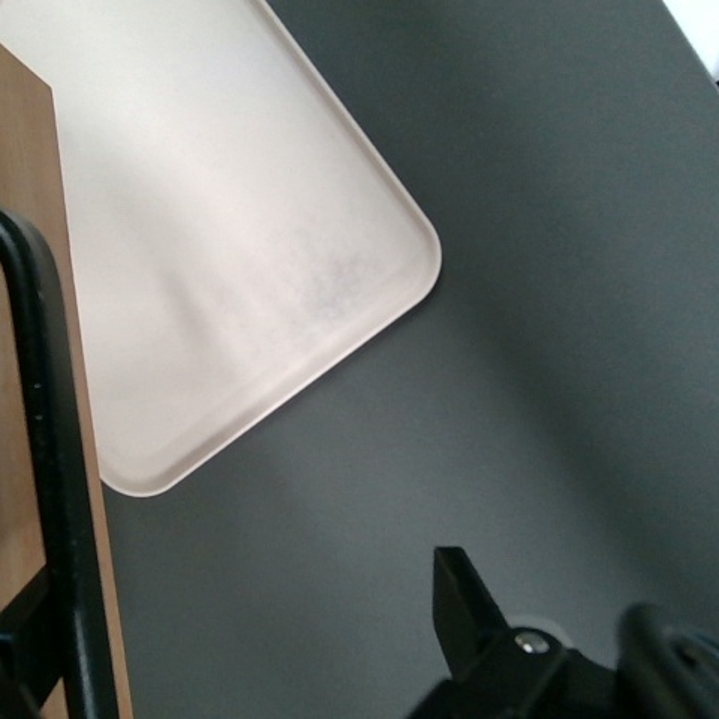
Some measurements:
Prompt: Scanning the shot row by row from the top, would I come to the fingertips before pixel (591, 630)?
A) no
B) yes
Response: B) yes

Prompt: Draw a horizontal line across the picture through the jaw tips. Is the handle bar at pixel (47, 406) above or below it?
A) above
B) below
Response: A) above

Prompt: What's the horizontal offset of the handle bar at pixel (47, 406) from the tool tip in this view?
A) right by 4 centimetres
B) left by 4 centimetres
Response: B) left by 4 centimetres

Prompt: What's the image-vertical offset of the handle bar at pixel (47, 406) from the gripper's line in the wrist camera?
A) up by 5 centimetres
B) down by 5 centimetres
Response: A) up by 5 centimetres

